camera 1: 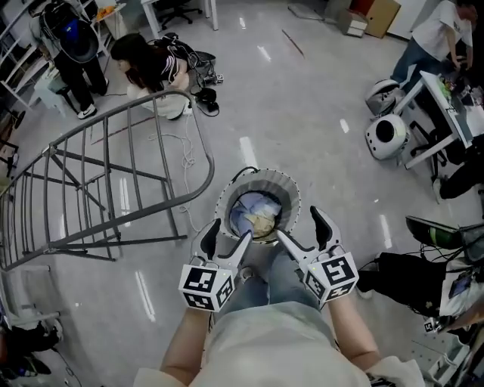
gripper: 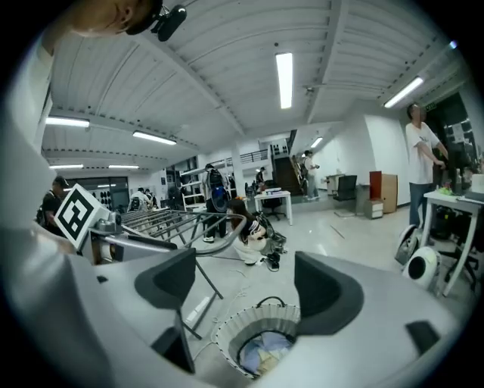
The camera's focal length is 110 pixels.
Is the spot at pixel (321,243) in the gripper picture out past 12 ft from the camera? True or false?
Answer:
False.
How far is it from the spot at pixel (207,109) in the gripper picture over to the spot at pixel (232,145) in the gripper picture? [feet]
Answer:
5.3
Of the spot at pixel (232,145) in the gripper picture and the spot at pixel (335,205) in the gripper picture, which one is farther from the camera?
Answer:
spot at pixel (232,145) in the gripper picture
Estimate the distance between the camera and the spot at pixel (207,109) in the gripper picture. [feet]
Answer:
7.1
